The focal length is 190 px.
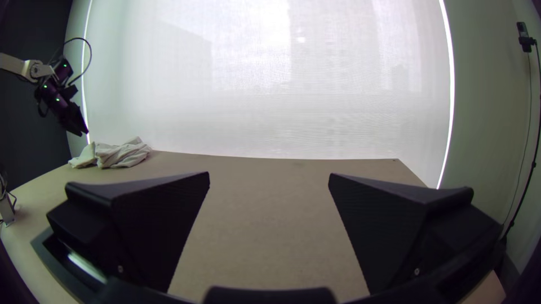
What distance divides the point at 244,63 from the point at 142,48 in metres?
0.480

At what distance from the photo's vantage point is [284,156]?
61.1 cm

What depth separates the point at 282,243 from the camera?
0.784 feet

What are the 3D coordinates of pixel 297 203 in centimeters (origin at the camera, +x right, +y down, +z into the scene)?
(5.3, 14.0, 33.9)

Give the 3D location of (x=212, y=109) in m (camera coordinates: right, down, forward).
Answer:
(-0.190, -0.063, 0.628)

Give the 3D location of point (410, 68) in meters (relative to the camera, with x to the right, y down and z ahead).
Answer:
(0.458, -0.195, 0.485)

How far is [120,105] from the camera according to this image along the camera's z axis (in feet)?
2.342

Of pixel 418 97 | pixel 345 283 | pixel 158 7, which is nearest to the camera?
pixel 345 283

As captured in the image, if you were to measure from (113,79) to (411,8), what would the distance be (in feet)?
4.257

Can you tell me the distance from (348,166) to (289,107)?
24.5 centimetres

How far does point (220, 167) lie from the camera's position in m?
0.521

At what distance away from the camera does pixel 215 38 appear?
1.910 feet

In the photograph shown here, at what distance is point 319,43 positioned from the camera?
52.8cm

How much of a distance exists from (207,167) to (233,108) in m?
0.207

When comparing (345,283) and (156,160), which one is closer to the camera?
(345,283)

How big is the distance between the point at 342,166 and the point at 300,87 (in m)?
0.258

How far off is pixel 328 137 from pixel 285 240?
389 millimetres

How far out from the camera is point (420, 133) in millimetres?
514

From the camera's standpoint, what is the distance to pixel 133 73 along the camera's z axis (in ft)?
2.196

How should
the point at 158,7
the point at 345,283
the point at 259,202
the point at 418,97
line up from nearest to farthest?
the point at 345,283 < the point at 259,202 < the point at 418,97 < the point at 158,7

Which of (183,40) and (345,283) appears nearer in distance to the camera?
(345,283)

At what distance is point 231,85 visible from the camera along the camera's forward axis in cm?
60.3

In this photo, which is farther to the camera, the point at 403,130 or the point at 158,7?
the point at 158,7
